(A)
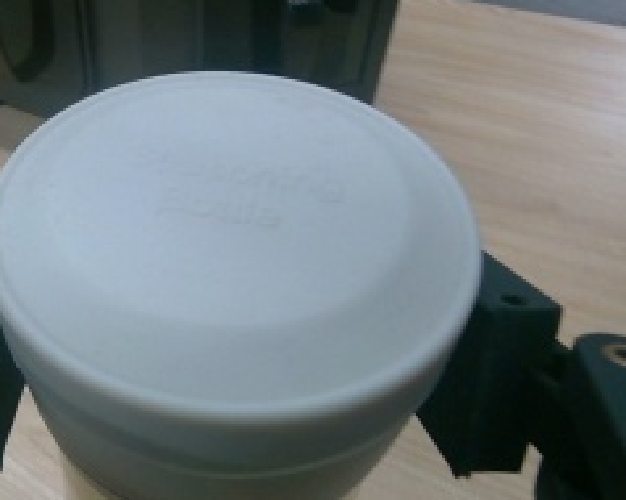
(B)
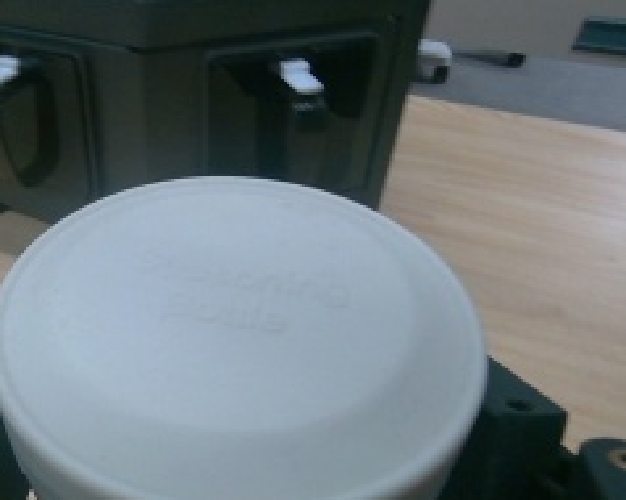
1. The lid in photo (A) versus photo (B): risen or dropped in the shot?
risen
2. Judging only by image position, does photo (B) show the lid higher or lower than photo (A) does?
lower
